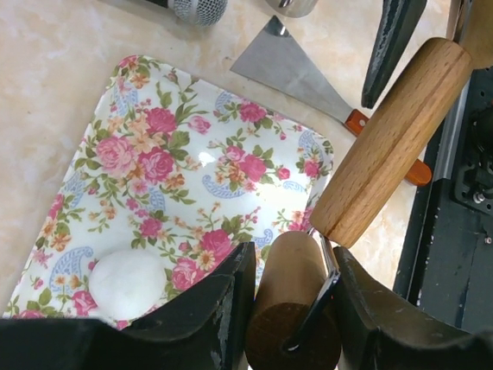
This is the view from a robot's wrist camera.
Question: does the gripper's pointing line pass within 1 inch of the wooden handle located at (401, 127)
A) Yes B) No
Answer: B

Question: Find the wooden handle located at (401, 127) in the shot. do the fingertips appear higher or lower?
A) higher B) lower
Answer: B

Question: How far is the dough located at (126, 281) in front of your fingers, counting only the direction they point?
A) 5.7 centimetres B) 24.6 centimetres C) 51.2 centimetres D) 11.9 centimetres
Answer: A

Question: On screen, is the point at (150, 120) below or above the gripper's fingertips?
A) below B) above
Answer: B

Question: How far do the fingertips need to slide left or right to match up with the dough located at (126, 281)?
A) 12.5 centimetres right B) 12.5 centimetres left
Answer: B

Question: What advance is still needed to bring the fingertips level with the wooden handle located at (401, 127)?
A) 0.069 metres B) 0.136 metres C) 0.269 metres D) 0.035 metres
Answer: D

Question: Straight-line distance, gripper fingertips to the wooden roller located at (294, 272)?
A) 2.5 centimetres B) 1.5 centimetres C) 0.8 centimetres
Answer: A

